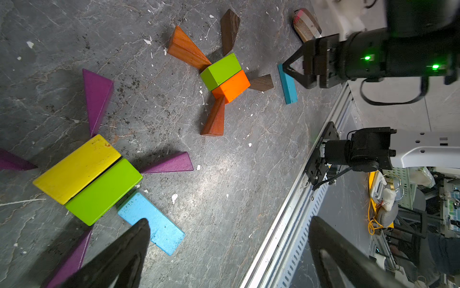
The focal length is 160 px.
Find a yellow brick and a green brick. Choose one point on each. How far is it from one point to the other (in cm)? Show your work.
Yellow brick: at (63, 181), depth ≈ 14.4 cm
Green brick: at (106, 190), depth ≈ 16.1 cm
Gap in the image plane ≈ 2.9 cm
Depth gap = 16.1 − 14.4 = 1.7 cm
Distance = √(gap in the image plane² + depth gap²) = √(2.9² + 1.7²) = 3.4 cm
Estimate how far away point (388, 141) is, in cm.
32.7
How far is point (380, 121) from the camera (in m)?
0.623
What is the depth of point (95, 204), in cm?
15.5
